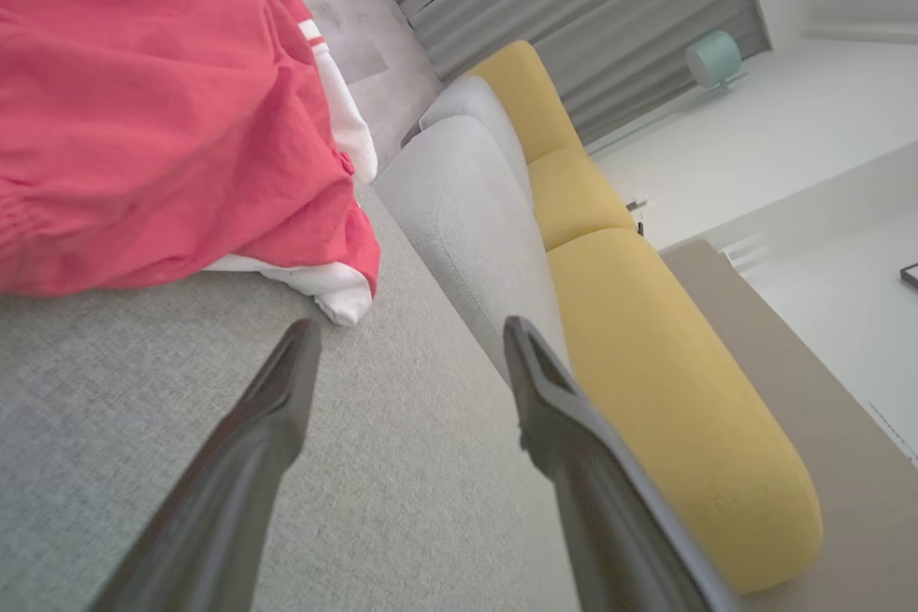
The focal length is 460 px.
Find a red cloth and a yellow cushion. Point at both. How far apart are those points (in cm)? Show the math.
Red cloth: pixel (74, 141), depth ≈ 9.4 cm
Yellow cushion: pixel (664, 381), depth ≈ 94.7 cm
Difference across the image ≈ 64.0 cm
Depth difference = 94.7 − 9.4 = 85.3 cm
Distance = √(difference across the image² + depth difference²) = √(64.0² + 85.3²) = 106.6 cm
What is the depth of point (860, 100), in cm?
194.9
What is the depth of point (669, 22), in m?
3.019
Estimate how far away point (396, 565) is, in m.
0.207
